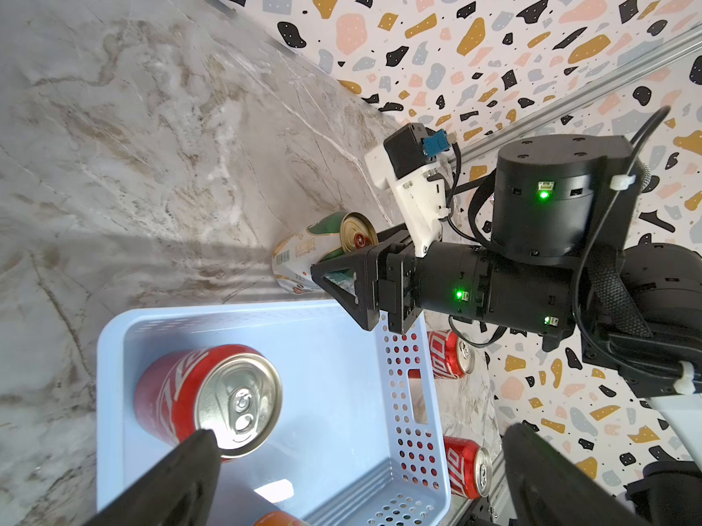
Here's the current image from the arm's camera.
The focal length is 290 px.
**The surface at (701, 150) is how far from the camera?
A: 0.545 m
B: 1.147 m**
A

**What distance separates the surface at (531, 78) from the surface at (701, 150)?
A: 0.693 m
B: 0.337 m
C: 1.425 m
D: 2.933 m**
B

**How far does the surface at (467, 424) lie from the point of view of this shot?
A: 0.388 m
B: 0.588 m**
B

